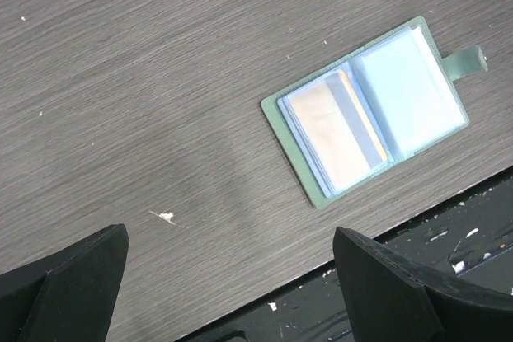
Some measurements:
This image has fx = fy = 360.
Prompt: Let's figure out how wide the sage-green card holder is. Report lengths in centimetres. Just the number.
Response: 9.9

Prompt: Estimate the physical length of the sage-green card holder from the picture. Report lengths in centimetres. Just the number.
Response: 17.8

